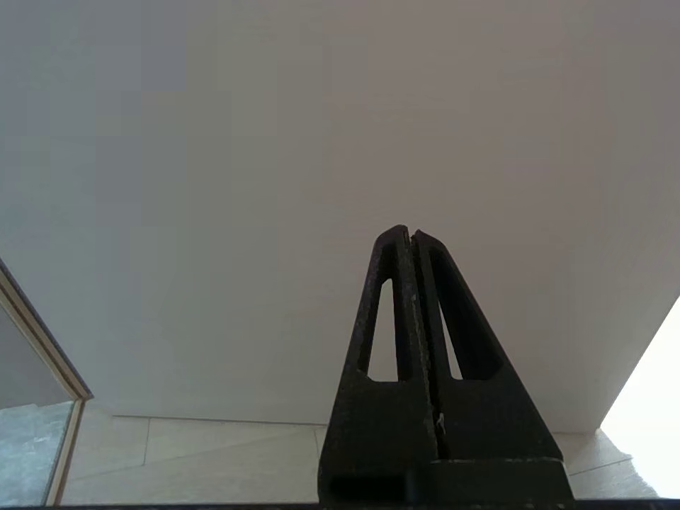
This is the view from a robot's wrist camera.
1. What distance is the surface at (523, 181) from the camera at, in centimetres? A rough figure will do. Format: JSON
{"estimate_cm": 50}
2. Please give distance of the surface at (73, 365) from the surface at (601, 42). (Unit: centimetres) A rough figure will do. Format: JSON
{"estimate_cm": 90}
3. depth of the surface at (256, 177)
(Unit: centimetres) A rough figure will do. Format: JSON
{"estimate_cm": 51}
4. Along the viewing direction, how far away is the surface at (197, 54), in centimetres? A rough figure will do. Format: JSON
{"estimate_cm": 43}
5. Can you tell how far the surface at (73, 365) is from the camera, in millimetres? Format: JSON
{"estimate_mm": 813}
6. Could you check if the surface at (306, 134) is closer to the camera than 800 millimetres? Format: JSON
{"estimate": true}
